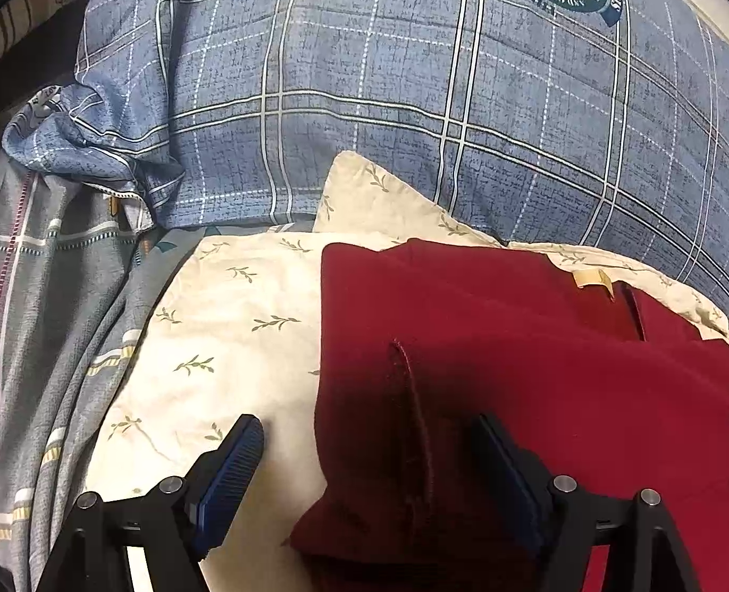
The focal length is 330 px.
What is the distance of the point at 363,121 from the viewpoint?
23.0 cm

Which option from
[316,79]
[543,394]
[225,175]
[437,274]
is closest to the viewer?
[543,394]

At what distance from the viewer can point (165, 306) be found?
0.599 feet

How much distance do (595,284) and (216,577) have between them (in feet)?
0.987

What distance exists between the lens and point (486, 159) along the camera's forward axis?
0.234 m

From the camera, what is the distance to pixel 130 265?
208 mm

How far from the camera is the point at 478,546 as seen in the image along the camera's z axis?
0.278 ft

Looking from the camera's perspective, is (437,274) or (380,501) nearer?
(380,501)

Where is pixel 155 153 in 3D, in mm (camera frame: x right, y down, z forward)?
(-184, -133, 229)

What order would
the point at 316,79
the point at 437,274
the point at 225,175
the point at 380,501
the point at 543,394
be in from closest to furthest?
the point at 380,501
the point at 543,394
the point at 437,274
the point at 316,79
the point at 225,175

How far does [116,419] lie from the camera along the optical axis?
0.123 metres

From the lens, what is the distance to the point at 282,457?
120 millimetres

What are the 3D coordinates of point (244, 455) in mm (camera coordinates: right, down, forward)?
(-39, 51, 92)

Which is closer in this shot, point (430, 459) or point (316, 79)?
point (430, 459)

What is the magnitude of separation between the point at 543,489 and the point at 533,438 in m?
0.053

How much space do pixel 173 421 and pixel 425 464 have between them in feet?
0.371

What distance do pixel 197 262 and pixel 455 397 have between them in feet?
0.649

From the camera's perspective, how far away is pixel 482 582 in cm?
7.7

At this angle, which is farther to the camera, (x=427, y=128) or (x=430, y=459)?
(x=427, y=128)

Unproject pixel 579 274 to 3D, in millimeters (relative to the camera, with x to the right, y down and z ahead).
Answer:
(170, -21, 220)

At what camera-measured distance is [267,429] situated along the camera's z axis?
12.9 cm

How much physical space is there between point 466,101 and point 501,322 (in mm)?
180

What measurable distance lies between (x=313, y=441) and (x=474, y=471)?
6.7 centimetres
